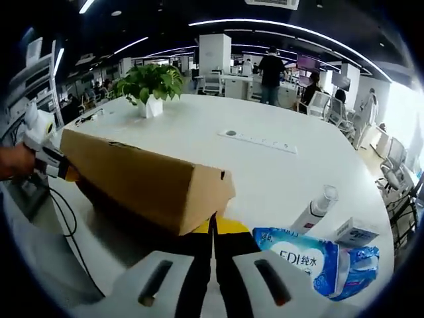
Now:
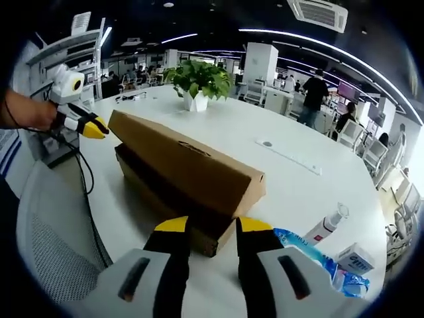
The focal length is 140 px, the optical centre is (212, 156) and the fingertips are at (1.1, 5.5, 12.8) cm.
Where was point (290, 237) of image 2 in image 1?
[276, 233]
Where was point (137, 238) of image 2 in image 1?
[120, 266]
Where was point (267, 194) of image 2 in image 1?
[238, 192]
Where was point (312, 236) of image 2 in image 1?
[301, 225]
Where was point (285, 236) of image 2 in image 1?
[270, 234]
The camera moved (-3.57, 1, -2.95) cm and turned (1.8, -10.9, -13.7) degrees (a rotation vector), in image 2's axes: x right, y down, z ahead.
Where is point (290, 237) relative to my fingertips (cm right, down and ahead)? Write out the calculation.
Same point in image 1: (276, 233)
Lens distortion: too large to triangulate
Depth ≈ 18.0 cm
Right of the camera ≈ 13.2 cm
Down from the camera ≈ 13.7 cm
Offset = (right, down, depth) − fingertips = (13.2, 13.7, 18.0) − (1.1, 5.5, 12.8) = (12.1, 8.2, 5.2) cm
Would closing now pinch that exact spot? no
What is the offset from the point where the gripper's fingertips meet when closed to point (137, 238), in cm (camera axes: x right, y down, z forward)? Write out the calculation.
Same point in image 1: (120, 266)
Lens distortion: too large to triangulate
Depth ≈ 19.2 cm
Right of the camera ≈ -13.5 cm
Down from the camera ≈ 14.8 cm
Offset = (right, down, depth) − fingertips = (-13.5, 14.8, 19.2) − (1.1, 5.5, 12.8) = (-14.6, 9.3, 6.4) cm
Would closing now pinch that exact spot? no
